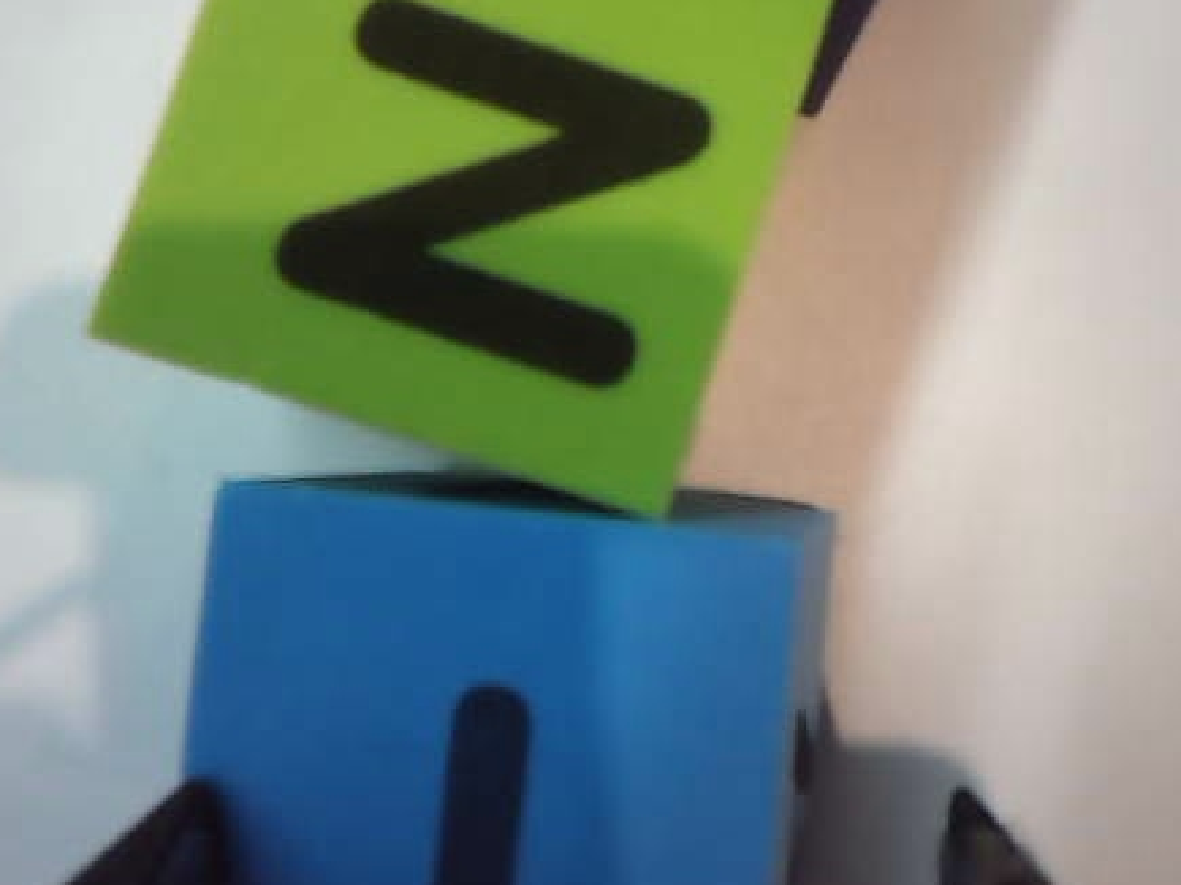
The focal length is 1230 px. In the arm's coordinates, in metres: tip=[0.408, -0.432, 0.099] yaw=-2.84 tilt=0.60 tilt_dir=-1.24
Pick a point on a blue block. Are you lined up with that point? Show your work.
Blue block: at (500, 734)
Going straight down, the gripper lands at: (580, 824)
Gap right in the picture ≈ -0.006 m
Gap up in the picture ≈ 0.007 m
Picture right, in the arm's axes = (cos(yaw), sin(yaw)) = (cos(-2.84), sin(-2.84)) = (-0.955, -0.297)
Picture up, in the arm's axes = (-sin(yaw), cos(yaw)) = (0.297, -0.955)
Move = gap right × picture right + gap up × picture up = -0.006 × (-0.955, -0.297) + 0.007 × (0.297, -0.955) = (0.008, -0.005) m
Target = tip + move = (0.408, -0.432) + (0.008, -0.005) = (0.416, -0.437) m
Distance to move = √(0.008² + (-0.005)²) = 0.009 m
Lined up (within 0.02 m)? 0.009 < 0.02, so yes
